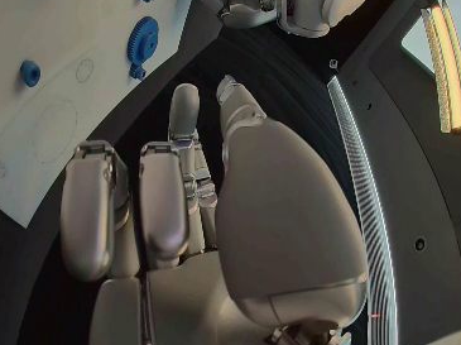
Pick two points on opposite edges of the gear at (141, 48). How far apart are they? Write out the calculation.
True span ≈ 7.7 cm
Edge pixels: (132, 76), (151, 18)
Span in the image = √((151 - 132)² + (76 - 18)²) = 61 px
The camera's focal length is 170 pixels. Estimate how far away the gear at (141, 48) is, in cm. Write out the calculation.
Depth = focal length × true span / span in the image = 170 × 7.7 / 61 = 21.5 cm
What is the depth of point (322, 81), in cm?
276.8
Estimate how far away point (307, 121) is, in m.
1.558
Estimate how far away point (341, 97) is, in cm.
231.8
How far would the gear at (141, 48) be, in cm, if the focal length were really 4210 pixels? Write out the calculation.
Depth = focal length × true span / span in the image = 4210 × 7.7 / 61 = 531.4 cm
